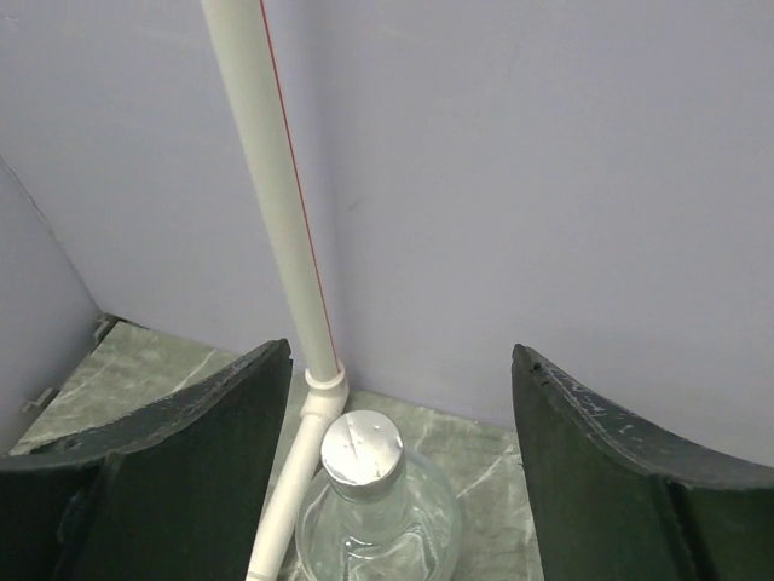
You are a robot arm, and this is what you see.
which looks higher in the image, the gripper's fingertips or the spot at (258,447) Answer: The gripper's fingertips.
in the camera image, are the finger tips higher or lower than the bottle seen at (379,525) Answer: Higher.
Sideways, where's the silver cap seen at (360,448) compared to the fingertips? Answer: Left 18mm.
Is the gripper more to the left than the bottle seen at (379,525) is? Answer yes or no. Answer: No.
